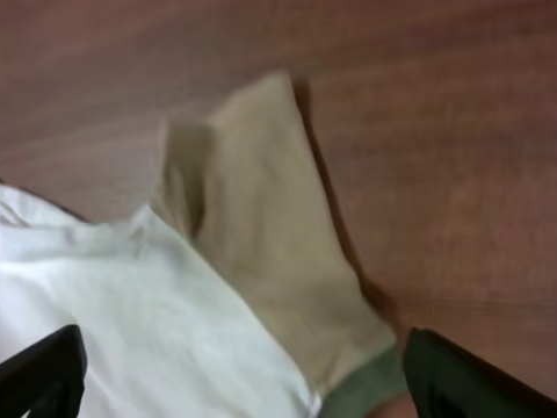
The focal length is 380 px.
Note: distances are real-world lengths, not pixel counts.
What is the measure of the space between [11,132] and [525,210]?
0.317 meters

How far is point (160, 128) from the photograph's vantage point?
8.07 inches

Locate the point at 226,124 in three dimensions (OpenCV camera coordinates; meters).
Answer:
(-0.026, -0.042, 0.187)

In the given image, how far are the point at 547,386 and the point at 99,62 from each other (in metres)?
0.271

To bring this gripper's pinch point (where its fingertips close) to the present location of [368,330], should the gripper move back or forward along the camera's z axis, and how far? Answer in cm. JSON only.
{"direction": "forward", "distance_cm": 5.8}

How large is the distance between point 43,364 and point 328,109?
13.9cm

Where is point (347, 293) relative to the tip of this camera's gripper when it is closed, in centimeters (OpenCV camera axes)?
(3.5, 0.0, 6.2)

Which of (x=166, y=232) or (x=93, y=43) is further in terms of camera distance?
(x=93, y=43)

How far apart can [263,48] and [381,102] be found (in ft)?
0.212

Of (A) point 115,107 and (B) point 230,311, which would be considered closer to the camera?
(B) point 230,311

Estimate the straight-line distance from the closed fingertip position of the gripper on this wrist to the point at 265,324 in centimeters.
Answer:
7.8

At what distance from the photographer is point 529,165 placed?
136 mm

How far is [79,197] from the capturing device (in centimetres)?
22.8

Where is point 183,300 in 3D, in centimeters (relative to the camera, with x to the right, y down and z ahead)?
(-4.9, 4.7, 19.0)

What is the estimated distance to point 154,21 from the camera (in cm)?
21.3

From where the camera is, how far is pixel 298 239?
0.167 metres

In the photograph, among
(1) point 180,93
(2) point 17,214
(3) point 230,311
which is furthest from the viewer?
(2) point 17,214

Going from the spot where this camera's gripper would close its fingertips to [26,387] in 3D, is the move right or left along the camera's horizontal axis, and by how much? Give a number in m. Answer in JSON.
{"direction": "left", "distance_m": 0.041}

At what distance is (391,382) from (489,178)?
0.085 m

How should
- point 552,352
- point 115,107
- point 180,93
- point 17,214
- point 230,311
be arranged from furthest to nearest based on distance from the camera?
point 17,214, point 115,107, point 180,93, point 230,311, point 552,352

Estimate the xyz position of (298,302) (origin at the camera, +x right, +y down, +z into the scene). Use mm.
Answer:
(9, 41, 165)

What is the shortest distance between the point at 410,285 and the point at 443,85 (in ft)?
0.256

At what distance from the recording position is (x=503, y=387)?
0.066 m

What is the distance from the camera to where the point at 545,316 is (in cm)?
13.1

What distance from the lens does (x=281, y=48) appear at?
7.01 inches

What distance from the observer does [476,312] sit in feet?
0.455

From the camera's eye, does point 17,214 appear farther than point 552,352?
Yes
